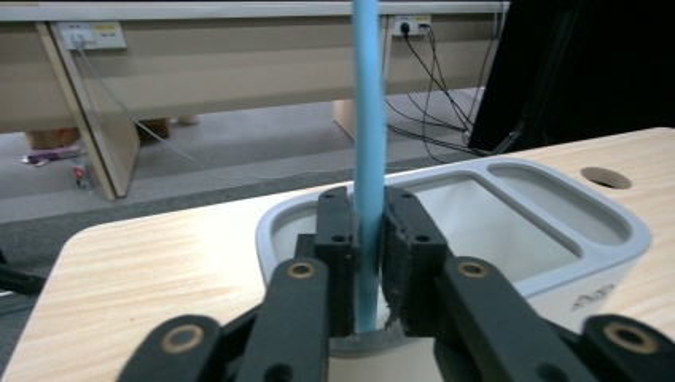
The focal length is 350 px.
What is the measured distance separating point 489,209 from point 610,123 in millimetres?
1324

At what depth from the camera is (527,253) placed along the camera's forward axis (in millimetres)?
149

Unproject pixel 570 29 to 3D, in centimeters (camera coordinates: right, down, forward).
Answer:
(77.2, -53.7, 113.3)

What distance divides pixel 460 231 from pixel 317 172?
1.512 m

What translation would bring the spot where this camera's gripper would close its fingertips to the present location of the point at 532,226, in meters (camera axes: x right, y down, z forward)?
(0.073, 0.007, 0.032)

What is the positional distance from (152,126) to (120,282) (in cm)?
193.0

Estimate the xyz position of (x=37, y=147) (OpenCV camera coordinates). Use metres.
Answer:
(-1.495, -0.221, 1.707)

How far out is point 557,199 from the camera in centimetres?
16.8

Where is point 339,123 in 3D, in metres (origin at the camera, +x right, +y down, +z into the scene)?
(0.015, -0.418, 2.121)

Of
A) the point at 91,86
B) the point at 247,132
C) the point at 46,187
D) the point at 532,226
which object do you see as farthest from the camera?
the point at 247,132

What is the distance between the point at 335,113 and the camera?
7.154ft

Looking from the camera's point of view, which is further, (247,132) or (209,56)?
(247,132)

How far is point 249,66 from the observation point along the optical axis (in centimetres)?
133.3

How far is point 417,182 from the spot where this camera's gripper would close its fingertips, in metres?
0.065

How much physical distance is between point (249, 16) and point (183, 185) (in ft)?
2.571

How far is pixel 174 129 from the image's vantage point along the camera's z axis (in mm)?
2055

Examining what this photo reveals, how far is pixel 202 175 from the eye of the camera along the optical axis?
1634mm

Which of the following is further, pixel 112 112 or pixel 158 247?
pixel 112 112

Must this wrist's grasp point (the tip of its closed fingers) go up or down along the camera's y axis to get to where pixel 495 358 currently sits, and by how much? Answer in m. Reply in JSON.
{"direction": "down", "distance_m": 0.017}

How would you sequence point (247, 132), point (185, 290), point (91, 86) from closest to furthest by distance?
point (185, 290), point (91, 86), point (247, 132)

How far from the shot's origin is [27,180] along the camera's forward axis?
1.553m

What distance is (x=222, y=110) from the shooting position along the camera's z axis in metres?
1.399

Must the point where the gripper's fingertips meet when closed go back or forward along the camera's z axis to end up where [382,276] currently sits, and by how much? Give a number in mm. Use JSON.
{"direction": "back", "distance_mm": 21}

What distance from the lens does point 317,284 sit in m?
0.066

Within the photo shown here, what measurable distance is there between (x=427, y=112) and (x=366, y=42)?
205.4 cm

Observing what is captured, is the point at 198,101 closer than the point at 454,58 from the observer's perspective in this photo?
Yes

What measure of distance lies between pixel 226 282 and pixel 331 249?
0.204m
